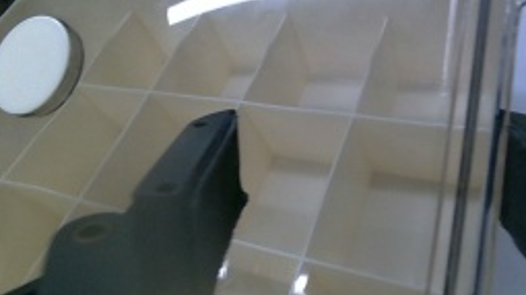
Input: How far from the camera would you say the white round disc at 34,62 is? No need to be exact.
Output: About 26 cm
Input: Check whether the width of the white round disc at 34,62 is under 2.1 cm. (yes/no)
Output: No
